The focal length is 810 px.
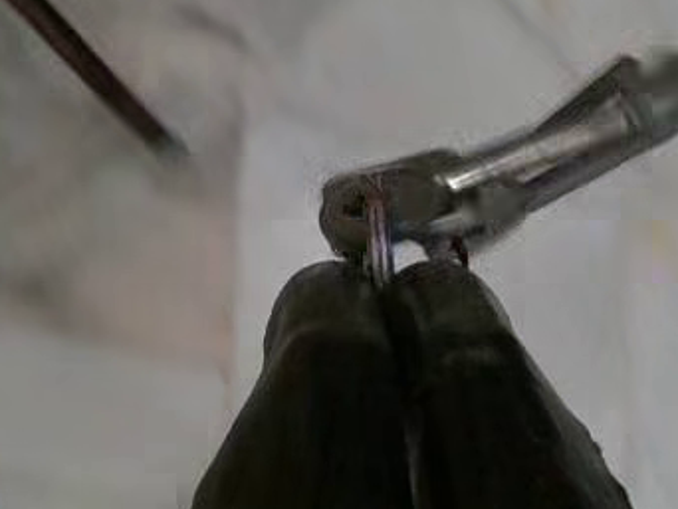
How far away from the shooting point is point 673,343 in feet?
2.190

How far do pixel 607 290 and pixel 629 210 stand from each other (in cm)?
7.1

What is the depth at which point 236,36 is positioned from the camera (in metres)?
0.704

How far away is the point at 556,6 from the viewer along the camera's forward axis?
2.329ft

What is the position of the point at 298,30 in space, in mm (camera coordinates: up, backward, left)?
(200, -702, 36)

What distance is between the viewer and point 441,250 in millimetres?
107

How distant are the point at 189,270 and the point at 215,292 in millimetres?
29

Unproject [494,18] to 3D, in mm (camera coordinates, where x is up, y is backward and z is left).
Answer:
(212, -705, -139)

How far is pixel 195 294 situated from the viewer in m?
0.683

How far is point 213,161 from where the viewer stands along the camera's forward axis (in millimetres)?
692

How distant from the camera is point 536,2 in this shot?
709mm

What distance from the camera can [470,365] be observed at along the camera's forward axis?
67 millimetres

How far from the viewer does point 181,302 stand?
682mm

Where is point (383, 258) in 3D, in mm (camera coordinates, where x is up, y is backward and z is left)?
(0, -93, -5)
